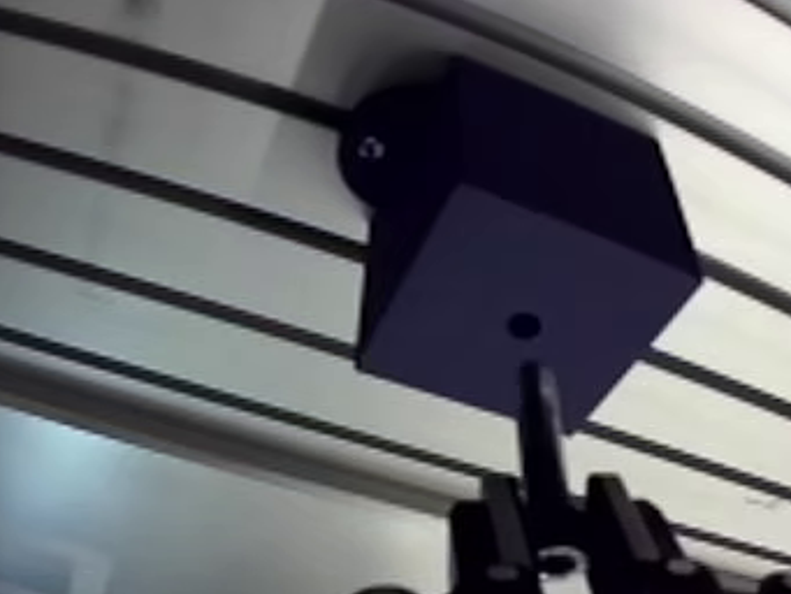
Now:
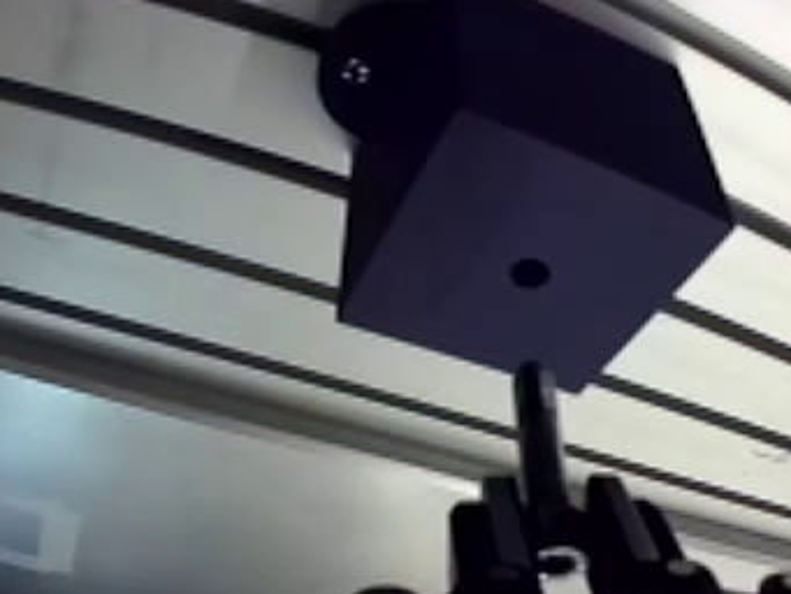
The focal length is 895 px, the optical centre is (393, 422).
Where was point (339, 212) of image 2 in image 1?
[358, 275]
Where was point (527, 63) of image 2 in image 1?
[521, 142]
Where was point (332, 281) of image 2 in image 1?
[352, 339]
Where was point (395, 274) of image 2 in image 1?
[407, 328]
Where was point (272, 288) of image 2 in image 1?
[296, 346]
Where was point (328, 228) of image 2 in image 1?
[348, 290]
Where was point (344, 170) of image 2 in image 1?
[362, 237]
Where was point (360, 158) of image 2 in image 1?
[375, 227]
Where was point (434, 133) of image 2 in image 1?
[440, 203]
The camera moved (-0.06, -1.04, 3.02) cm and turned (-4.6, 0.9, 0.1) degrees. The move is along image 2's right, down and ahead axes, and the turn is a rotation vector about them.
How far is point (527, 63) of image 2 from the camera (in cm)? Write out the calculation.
Same point in image 1: (521, 142)
Lens distortion: too large to triangulate
Depth by eye ≈ 19.9 cm
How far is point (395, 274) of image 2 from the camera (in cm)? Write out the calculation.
Same point in image 1: (407, 328)
Lens distortion: small
Corrected for the turn = (407, 328) rotated by (4.6, -0.9, -0.1) degrees = (393, 255)
Disparity in y = 255 - 274 = -19 px
Pixels from centre = 255 - 422 = -167 px
Depth = (focal length × move down - pixels from centre × move ahead) / disparity = (895 × (-1.04) - (-167) × 3.02) / (-19) = (-930.8 - (-504.34)) / (-19) = -426.46 / (-19) = 22.4 cm
